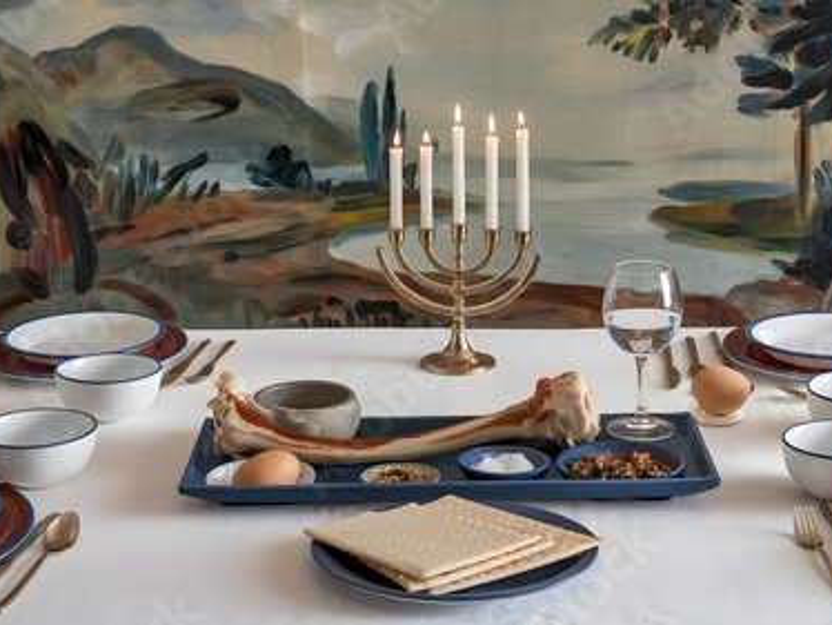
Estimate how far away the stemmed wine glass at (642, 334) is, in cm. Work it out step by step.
Opposite edges: (641, 260), (641, 441)
True size: about 20.5 cm
Size in the image = 441 - 260 = 181 px
Focal length: about 1530 px
Depth = focal length * true size / size in the image = 1530 * 20.5 / 181 = 173.3 cm
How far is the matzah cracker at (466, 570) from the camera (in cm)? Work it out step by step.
Opposite edges: (361, 562), (553, 543)
True size: about 16.5 cm
Size in the image = sqrt((553 - 361)^2 + (562 - 543)^2) = 193 px
Depth = focal length * true size / size in the image = 1530 * 16.5 / 193 = 130.8 cm
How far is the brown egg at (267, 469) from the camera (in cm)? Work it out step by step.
Opposite edges: (234, 473), (302, 473)
True size: about 6.9 cm
Size in the image = 302 - 234 = 68 px
Depth = focal length * true size / size in the image = 1530 * 6.9 / 68 = 155.2 cm
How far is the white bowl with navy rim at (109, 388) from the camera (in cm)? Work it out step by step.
Opposite edges: (55, 381), (164, 373)
True size: about 12.9 cm
Size in the image = sqrt((164 - 55)^2 + (381 - 373)^2) = 109 px
Depth = focal length * true size / size in the image = 1530 * 12.9 / 109 = 181.1 cm
